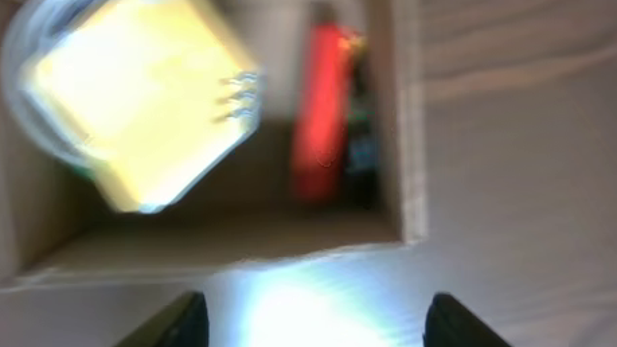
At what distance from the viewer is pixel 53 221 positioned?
0.785ft

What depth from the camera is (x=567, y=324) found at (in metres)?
0.32

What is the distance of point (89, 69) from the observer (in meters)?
0.18

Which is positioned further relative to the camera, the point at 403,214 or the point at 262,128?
the point at 262,128

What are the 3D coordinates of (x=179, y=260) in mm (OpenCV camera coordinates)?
(-61, 41, 209)

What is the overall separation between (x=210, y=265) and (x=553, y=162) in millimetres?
244

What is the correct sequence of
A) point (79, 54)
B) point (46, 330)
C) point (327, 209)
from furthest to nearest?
point (46, 330) > point (327, 209) > point (79, 54)

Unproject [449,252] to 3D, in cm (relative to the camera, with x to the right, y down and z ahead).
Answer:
(9.9, 5.5, 30.8)

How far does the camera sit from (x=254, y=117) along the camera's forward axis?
28.3 centimetres

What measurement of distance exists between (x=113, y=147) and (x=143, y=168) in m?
0.01

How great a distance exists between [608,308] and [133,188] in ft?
1.12

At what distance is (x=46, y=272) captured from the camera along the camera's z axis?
20.3 centimetres

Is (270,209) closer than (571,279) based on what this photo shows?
Yes

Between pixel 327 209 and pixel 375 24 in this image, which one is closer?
pixel 375 24

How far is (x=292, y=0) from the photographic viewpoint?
272mm

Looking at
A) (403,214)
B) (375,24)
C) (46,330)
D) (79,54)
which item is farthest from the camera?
(46,330)

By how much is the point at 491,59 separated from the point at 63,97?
25.2 cm

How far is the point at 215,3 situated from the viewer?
0.26 metres

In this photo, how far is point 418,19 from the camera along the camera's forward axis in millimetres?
281

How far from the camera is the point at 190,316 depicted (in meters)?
0.09

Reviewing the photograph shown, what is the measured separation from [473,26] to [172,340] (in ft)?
0.90

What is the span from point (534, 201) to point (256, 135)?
0.20 m

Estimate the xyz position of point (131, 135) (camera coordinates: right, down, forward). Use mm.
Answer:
(-74, -16, 181)
